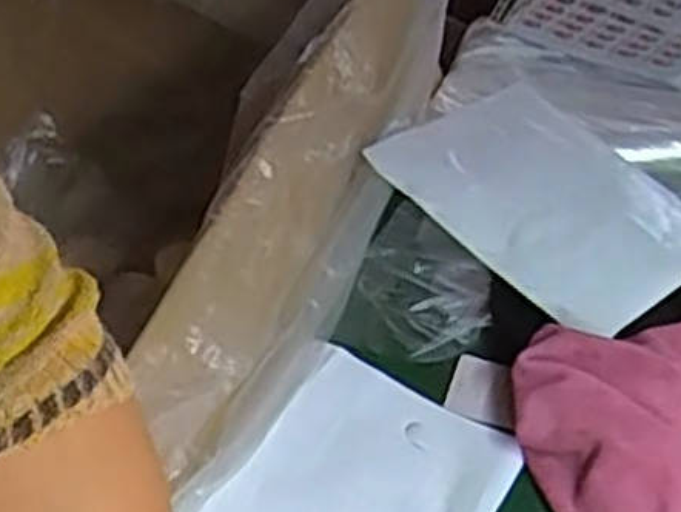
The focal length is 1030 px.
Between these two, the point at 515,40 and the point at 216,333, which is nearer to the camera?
the point at 216,333

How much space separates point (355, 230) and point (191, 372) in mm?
220

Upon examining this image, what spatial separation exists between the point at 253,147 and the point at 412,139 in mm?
163

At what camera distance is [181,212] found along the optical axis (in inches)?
46.80

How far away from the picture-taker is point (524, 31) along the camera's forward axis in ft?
3.322

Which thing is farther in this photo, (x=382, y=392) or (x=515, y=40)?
(x=515, y=40)

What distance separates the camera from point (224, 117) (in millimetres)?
1073

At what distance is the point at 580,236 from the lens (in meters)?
0.745

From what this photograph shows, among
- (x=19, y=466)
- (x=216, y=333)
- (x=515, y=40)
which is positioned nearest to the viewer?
(x=19, y=466)

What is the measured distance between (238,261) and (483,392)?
0.180m

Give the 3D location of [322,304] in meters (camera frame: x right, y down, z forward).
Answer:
(-0.012, 0.032, 0.677)

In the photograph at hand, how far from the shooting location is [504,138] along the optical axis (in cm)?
81.2

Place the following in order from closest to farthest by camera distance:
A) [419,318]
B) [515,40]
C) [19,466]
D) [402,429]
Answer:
[19,466], [402,429], [419,318], [515,40]

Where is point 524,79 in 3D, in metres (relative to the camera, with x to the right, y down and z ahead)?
(0.160, -0.153, 0.923)

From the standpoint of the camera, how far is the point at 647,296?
27.83 inches

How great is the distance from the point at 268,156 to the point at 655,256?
282mm

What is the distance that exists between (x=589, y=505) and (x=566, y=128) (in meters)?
0.352

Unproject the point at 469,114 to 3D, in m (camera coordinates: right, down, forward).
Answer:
(0.101, -0.111, 0.833)

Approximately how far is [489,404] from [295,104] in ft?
0.798

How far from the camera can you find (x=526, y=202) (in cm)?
76.1

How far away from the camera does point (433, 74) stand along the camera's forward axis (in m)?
0.902

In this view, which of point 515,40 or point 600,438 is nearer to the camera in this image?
point 600,438

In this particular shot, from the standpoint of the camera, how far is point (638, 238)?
29.52 inches
